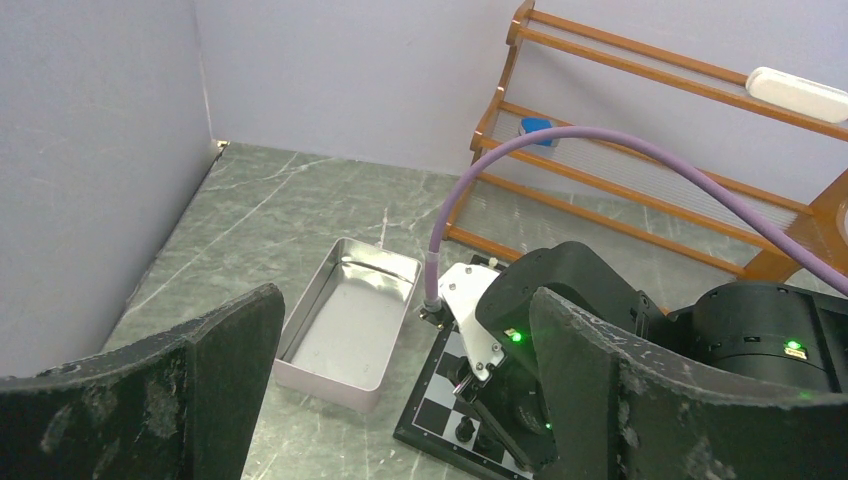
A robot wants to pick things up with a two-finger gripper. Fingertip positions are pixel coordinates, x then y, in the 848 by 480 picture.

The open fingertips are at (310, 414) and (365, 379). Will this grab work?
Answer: Yes

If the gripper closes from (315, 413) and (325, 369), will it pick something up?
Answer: Yes

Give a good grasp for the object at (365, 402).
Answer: [[316, 416], [342, 372]]

